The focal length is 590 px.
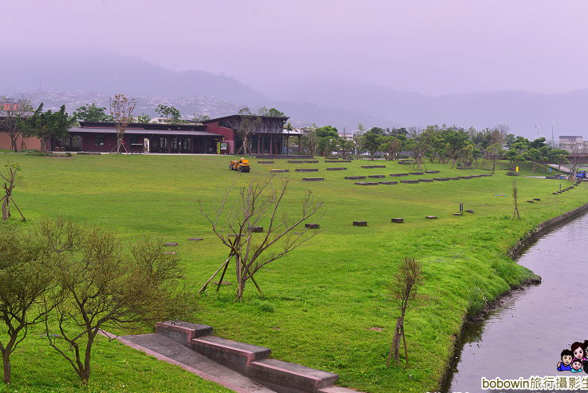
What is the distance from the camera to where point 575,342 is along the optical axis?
2623cm

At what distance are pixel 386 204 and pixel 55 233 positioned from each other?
43356mm

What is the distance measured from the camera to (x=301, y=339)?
23.0 metres

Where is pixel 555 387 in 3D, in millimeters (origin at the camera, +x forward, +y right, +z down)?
(21864, 9808, 7162)

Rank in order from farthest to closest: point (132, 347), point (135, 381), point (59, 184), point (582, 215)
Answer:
point (582, 215), point (59, 184), point (132, 347), point (135, 381)

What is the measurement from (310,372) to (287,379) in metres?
0.82

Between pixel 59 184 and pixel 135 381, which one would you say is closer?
pixel 135 381

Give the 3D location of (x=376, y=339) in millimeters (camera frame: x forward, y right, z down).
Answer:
(23117, 3247, 5627)

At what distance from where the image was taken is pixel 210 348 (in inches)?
869

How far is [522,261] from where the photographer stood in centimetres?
4529

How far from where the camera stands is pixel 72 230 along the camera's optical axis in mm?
28433

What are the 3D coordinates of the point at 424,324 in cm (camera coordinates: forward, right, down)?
(2550, 567, 559)

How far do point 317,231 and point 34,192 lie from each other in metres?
31.6

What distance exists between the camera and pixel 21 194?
189 feet

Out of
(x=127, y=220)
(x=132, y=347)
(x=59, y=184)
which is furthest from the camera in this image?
(x=59, y=184)

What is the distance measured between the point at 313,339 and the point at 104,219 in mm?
28511

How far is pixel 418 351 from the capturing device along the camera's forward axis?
72.9ft

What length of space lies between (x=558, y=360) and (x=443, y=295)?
723 cm

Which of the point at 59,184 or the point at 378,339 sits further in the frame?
the point at 59,184

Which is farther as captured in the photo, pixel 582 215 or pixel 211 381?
pixel 582 215

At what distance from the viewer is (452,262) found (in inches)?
1470

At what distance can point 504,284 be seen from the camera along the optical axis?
119 feet

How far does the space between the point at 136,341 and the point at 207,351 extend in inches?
114
